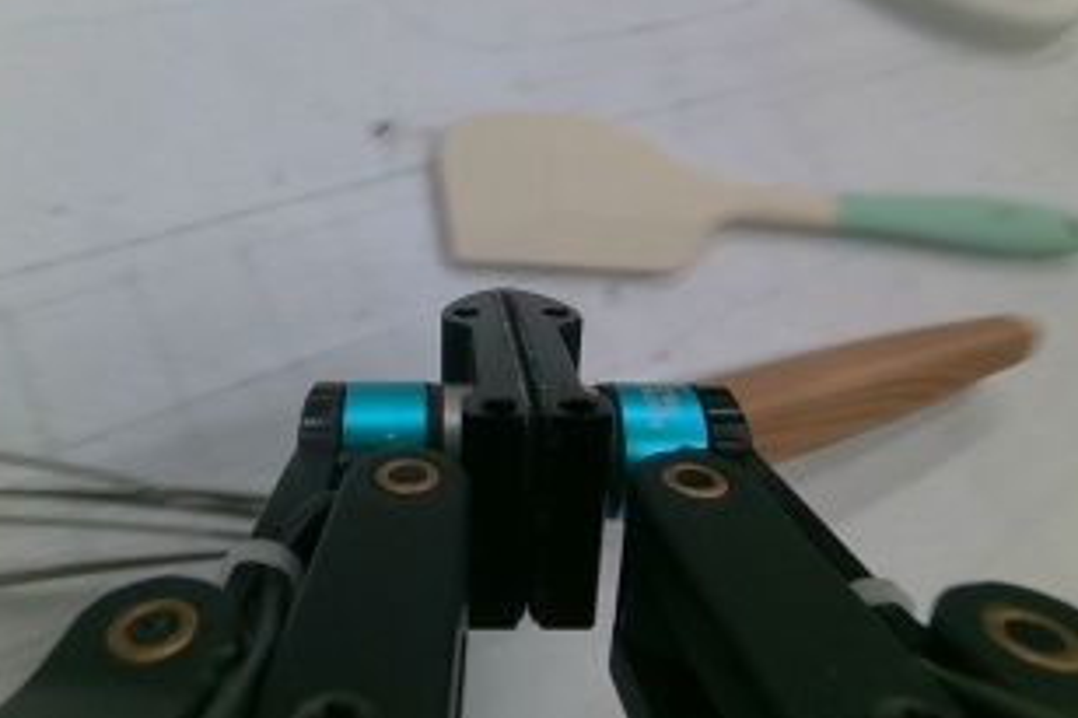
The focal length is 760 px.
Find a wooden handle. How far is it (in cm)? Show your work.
Location: (880, 383)
Opposite edges: (867, 340), (887, 422)
Span in the image = √((887 - 867)² + (422 - 340)²) = 84 px
Actual span ≈ 1.8 cm
Depth = focal length × actual span / span in the image = 760 × 1.8 / 84 = 16.3 cm
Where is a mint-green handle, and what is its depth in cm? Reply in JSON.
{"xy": [964, 225], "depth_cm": 20.4}
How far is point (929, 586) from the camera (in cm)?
15.4
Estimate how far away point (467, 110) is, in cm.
17.0
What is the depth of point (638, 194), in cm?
17.1
